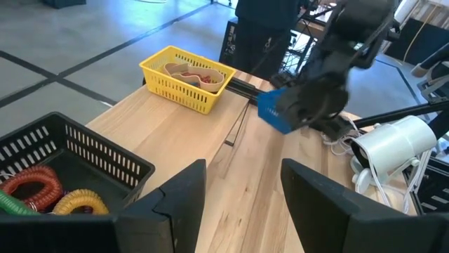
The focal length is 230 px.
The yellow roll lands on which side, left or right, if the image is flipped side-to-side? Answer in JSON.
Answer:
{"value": "right"}
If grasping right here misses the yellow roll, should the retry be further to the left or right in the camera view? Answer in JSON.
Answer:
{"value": "left"}
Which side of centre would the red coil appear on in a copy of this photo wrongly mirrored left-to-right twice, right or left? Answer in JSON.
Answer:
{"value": "left"}
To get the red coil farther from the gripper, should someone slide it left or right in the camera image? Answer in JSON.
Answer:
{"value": "left"}
